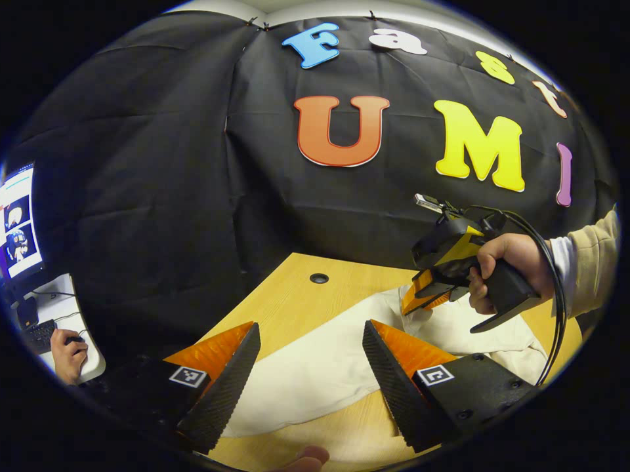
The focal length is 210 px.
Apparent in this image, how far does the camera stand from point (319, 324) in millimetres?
370

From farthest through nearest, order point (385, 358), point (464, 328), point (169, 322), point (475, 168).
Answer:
point (169, 322) → point (475, 168) → point (464, 328) → point (385, 358)

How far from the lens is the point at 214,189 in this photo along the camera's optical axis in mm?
657

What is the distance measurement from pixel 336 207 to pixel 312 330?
1.386ft

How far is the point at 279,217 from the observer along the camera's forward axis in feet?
2.352

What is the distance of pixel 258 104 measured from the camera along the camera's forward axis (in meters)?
0.576

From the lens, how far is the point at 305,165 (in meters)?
0.630

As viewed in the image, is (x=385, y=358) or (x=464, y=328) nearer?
(x=385, y=358)

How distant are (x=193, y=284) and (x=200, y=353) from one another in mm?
736

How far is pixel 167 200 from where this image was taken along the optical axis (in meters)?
0.560

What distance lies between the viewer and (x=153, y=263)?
56.6cm

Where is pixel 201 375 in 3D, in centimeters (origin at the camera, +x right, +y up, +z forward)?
(-4.9, -6.7, 6.0)

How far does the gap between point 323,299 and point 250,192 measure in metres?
0.488

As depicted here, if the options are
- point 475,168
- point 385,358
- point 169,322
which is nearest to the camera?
point 385,358

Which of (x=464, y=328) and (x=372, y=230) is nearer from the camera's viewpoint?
(x=464, y=328)

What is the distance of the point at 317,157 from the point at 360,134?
0.158 m

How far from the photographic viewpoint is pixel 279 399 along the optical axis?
19.9 centimetres

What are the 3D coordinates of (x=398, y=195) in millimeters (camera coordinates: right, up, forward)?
(246, 136, 573)

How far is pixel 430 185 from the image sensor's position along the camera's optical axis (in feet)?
1.743

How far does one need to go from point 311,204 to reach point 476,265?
1.743 ft

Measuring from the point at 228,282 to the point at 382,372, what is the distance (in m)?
0.810

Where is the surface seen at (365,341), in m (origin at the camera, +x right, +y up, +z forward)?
(0.037, -0.088, 0.135)

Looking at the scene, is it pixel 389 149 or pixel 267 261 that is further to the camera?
pixel 267 261
